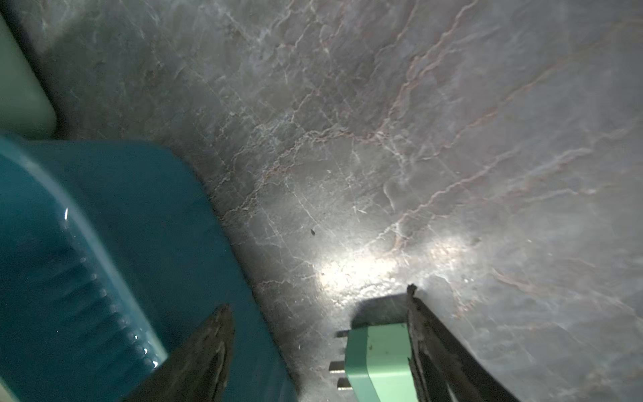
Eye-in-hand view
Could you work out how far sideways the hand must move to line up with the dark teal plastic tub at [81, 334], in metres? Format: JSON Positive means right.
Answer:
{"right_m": -0.175}
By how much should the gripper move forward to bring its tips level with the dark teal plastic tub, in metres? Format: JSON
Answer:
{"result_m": 0.042}
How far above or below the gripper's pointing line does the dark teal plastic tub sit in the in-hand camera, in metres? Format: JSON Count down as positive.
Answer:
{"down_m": 0.072}
